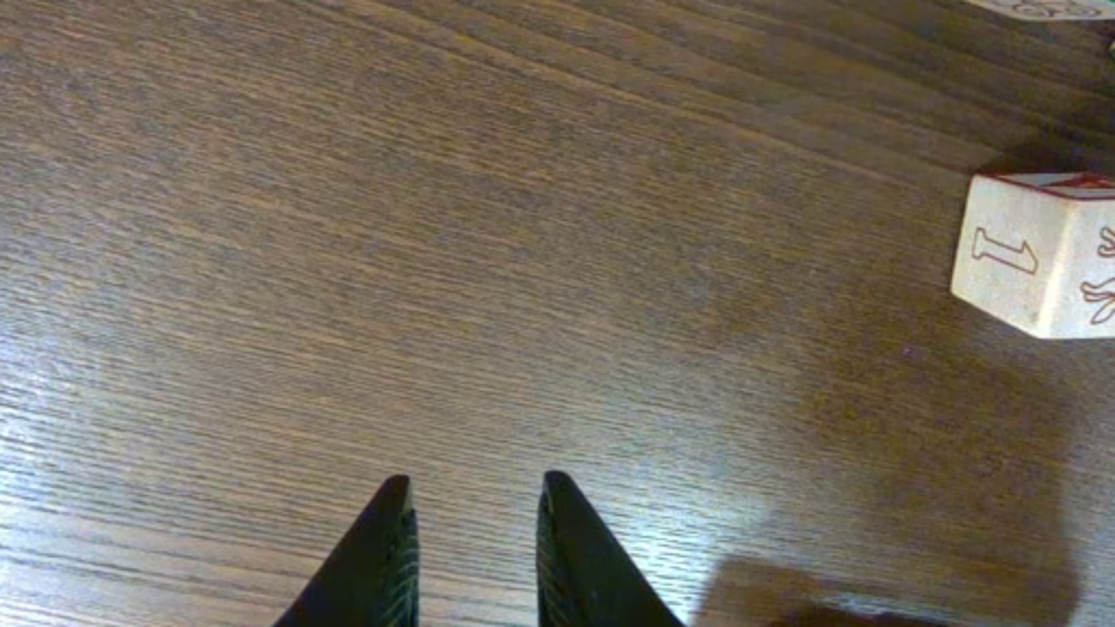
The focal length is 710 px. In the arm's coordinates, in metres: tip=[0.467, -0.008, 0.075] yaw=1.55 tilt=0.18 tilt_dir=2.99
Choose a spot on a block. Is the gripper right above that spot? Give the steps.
Block: at (1068, 239)
Where the gripper would land: (472, 305)
Gap right in the picture ≈ 0.120 m
Gap up in the picture ≈ 0.026 m
Picture right, in the arm's axes = (cos(yaw), sin(yaw)) = (cos(1.55), sin(1.55)) = (0.021, 1.000)
Picture up, in the arm's axes = (-sin(yaw), cos(yaw)) = (-1.000, 0.021)
Move = gap right × picture right + gap up × picture up = 0.120 × (0.021, 1.000) + 0.026 × (-1.000, 0.021) = (-0.023, 0.121) m
Target = tip + move = (0.467, -0.008) + (-0.023, 0.121) = (0.444, 0.113) m
Length of the move = √((-0.023)² + 0.121²) = 0.123 m
Lined up (within 0.02 m)? 0.123 ≥ 0.02, so no
